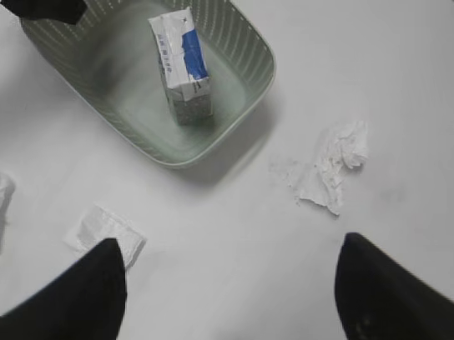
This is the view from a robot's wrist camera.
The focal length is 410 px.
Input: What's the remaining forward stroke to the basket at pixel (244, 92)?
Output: 13.3 inches.
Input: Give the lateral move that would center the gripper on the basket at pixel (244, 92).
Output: Right 0.7 inches.
